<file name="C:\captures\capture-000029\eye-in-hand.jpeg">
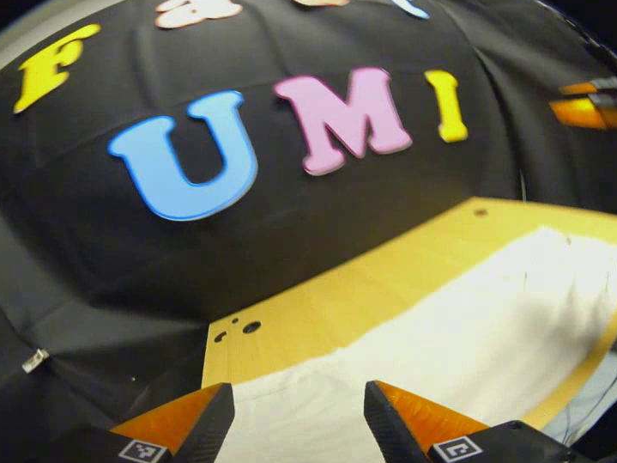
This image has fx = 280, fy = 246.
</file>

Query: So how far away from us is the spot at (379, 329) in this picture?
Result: Approximately 475 millimeters.
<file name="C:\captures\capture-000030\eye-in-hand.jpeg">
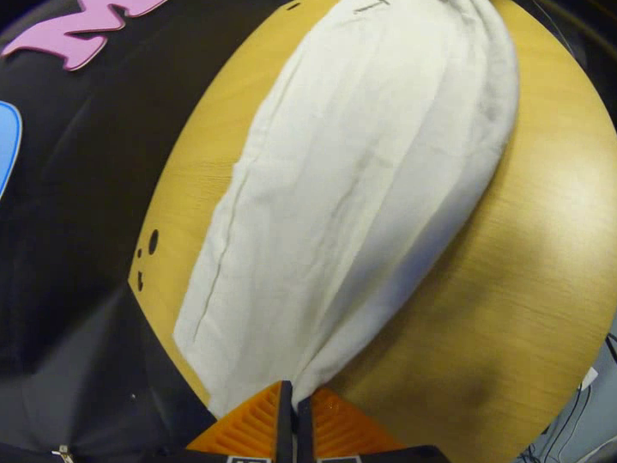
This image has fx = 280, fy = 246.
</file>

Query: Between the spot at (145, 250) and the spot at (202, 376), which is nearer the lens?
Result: Going with the spot at (202, 376).
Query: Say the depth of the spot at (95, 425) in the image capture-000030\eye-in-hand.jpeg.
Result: The depth is 296 millimeters.
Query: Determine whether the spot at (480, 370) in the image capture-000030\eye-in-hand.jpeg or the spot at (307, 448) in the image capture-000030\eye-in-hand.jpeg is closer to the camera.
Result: The spot at (307, 448) in the image capture-000030\eye-in-hand.jpeg is closer.
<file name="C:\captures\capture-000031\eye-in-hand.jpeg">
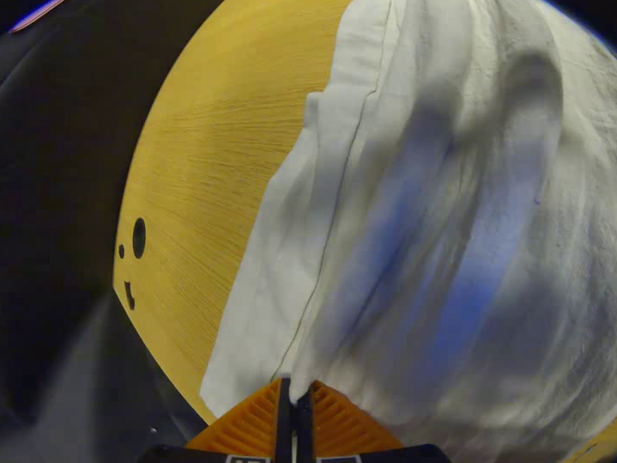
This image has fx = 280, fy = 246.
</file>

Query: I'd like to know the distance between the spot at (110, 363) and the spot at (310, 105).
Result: Approximately 510 millimeters.
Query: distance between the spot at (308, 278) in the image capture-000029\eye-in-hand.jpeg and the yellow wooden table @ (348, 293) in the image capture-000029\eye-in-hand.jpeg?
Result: Approximately 148 millimeters.
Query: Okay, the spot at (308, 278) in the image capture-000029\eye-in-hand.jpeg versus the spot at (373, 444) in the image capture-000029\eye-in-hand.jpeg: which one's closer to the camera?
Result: The closer one is the spot at (373, 444) in the image capture-000029\eye-in-hand.jpeg.
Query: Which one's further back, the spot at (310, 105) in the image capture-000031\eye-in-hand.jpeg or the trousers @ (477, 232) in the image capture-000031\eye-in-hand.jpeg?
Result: The spot at (310, 105) in the image capture-000031\eye-in-hand.jpeg, it's more distant.
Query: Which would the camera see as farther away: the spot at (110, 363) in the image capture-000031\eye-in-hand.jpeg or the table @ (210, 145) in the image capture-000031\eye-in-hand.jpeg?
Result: The spot at (110, 363) in the image capture-000031\eye-in-hand.jpeg sits farther back.
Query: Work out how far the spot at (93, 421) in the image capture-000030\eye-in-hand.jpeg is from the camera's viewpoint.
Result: It's 303 millimeters away.
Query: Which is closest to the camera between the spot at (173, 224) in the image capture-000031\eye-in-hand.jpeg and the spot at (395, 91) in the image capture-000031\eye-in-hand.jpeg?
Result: The spot at (395, 91) in the image capture-000031\eye-in-hand.jpeg is nearer the lens.
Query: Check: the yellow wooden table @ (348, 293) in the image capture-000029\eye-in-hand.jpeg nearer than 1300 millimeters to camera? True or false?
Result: True
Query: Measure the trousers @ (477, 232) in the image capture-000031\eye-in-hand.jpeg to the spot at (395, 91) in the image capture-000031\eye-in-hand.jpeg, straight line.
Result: approx 86 millimeters
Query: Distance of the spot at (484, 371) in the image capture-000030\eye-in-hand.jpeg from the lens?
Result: Maybe 87 millimeters.
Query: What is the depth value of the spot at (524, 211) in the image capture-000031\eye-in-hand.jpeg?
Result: Maybe 79 millimeters.
